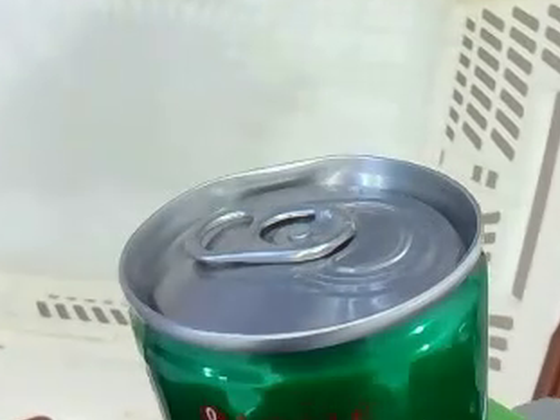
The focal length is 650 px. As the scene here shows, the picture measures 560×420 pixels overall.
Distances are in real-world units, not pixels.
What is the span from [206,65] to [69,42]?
89mm

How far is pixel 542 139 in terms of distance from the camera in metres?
0.31

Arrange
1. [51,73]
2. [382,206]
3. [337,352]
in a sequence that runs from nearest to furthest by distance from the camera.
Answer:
[337,352] < [382,206] < [51,73]

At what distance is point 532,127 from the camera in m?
0.32

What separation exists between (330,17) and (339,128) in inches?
2.93

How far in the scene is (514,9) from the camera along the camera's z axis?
0.34 m

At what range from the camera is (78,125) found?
15.79 inches

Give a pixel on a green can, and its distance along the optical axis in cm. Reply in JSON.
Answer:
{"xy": [312, 375], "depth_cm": 8.3}

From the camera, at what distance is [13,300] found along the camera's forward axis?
1.228ft

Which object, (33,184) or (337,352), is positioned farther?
(33,184)

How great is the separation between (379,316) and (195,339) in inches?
0.97

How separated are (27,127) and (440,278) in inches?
14.29

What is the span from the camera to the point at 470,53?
38.6 cm

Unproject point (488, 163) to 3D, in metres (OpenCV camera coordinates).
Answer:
(0.118, -0.026, 0.356)

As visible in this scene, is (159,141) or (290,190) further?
(159,141)

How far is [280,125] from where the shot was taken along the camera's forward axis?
42.4cm

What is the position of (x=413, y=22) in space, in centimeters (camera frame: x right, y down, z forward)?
(8.9, -12.5, 42.0)

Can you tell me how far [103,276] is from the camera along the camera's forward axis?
0.43 meters
